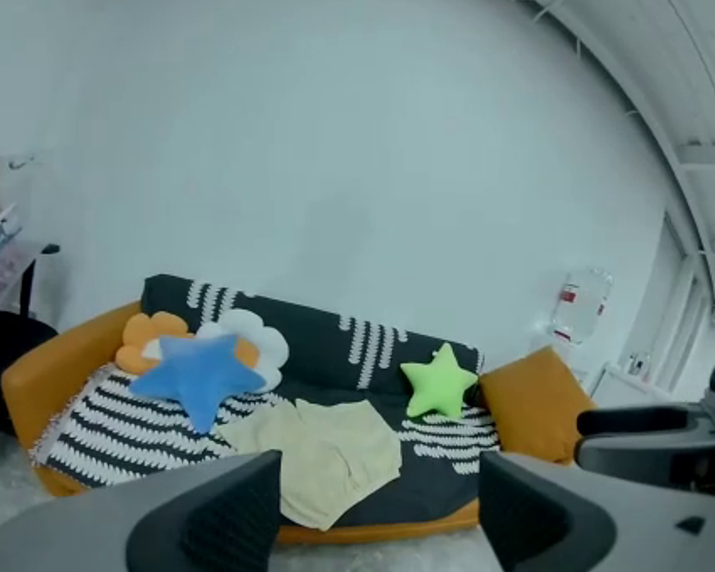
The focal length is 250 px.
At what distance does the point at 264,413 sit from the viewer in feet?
2.10

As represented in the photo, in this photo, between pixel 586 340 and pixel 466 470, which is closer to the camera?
pixel 466 470

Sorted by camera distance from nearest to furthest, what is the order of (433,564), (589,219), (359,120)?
(433,564)
(359,120)
(589,219)

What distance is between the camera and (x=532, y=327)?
122.6 cm

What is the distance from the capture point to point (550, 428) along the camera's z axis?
612mm

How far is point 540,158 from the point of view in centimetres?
108.9

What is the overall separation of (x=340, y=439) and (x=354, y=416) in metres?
0.16

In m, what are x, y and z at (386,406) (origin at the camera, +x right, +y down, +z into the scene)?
(0.107, 0.458, 0.888)

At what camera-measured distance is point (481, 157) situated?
3.404ft

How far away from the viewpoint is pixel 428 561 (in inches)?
20.96

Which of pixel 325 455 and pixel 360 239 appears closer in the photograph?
pixel 325 455

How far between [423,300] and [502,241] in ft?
1.62

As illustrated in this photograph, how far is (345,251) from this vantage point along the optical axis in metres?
1.00

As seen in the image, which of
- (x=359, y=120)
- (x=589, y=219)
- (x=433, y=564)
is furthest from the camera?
(x=589, y=219)

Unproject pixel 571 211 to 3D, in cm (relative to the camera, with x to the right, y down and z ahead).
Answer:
(118.8, -47.7, 116.8)

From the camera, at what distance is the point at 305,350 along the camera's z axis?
93.1 centimetres

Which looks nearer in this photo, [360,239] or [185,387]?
[185,387]

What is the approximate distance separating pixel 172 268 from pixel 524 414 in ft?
4.68

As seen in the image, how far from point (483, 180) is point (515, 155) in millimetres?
248

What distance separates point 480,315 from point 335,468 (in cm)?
97.4

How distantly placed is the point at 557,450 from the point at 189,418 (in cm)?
109.7

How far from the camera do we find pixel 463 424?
0.85m

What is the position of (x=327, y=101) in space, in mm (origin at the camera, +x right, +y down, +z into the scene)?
(-121, -706, 893)
